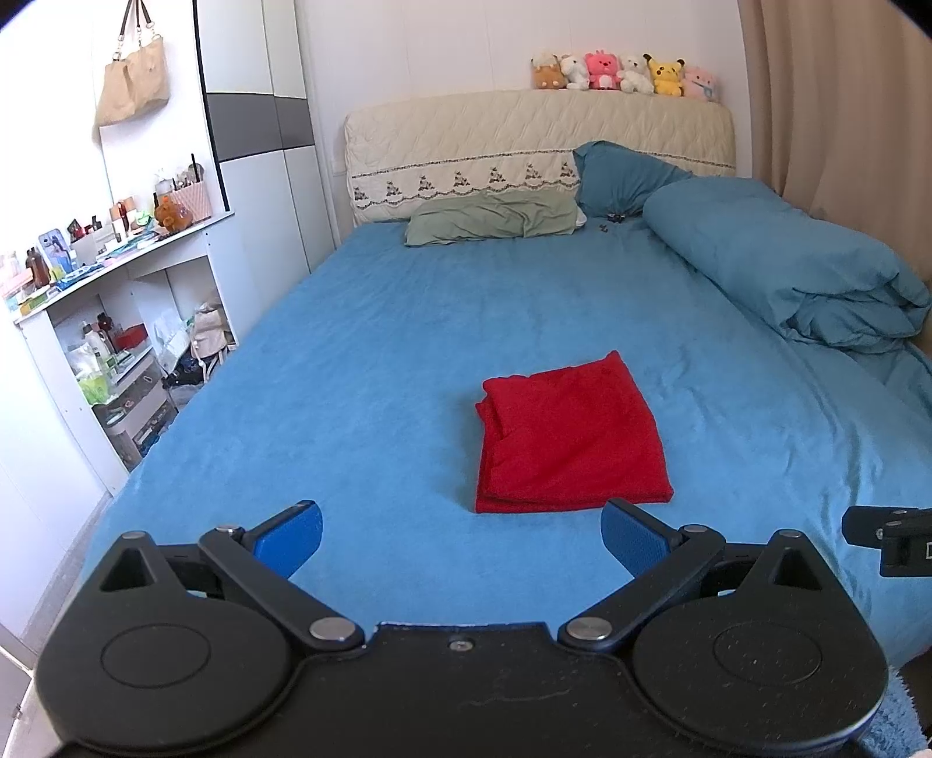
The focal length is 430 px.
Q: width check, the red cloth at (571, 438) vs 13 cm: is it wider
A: Yes.
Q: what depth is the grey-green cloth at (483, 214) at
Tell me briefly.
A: That's 141.7 cm.
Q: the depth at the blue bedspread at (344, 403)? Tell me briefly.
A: Its depth is about 67.3 cm.
